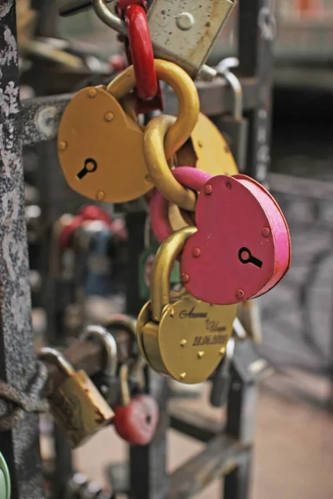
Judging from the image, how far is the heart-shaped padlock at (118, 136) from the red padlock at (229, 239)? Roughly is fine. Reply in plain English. Around 9 cm.
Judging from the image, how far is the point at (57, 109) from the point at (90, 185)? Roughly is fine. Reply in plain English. Around 5 cm.
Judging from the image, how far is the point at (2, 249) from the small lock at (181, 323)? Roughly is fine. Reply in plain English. Around 11 cm.
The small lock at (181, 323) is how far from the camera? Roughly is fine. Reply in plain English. About 49 cm.
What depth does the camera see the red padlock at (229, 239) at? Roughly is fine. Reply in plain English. It's roughly 46 cm from the lens.
